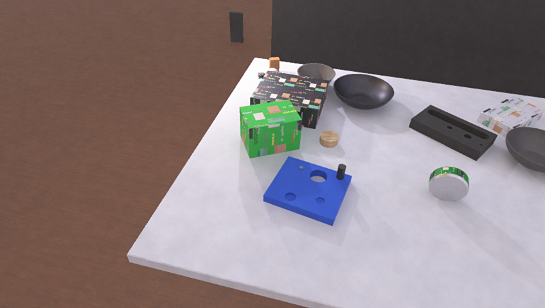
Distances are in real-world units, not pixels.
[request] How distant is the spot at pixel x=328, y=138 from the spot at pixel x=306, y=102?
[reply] 131mm
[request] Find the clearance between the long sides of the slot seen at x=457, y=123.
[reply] 32mm
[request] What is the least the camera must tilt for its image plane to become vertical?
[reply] 41°
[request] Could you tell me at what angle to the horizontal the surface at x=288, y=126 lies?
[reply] 89°
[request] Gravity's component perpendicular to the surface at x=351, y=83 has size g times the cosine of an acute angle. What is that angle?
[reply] 45°
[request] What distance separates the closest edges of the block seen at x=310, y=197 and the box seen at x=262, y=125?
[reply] 40mm
